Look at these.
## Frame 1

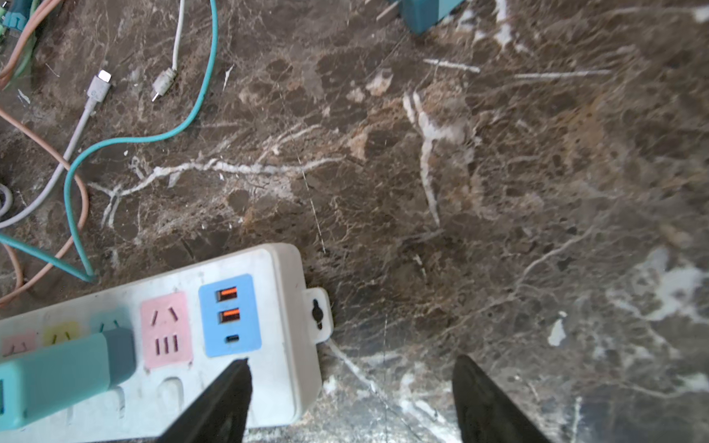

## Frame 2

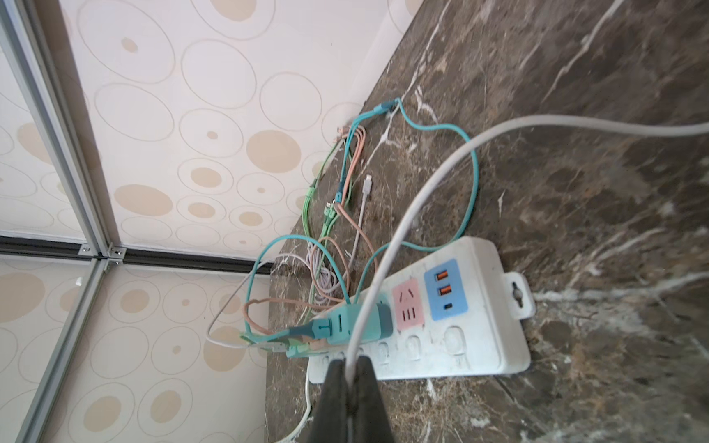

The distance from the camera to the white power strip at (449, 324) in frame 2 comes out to 18.9 cm.
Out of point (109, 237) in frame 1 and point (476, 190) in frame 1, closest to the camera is point (476, 190) in frame 1.
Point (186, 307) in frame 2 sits 74.5 cm from the camera.
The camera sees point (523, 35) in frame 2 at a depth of 20.3 cm.
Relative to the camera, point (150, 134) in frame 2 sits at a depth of 47.4 cm.
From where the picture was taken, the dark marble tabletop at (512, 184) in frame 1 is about 13.5 cm away.
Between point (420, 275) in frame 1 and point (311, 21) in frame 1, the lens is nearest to point (420, 275) in frame 1.
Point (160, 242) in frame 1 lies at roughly 19.4 cm from the camera.
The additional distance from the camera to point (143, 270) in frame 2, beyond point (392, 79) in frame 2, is 37.6 cm.
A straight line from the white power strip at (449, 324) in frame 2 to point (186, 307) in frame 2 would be 77.6 cm long.
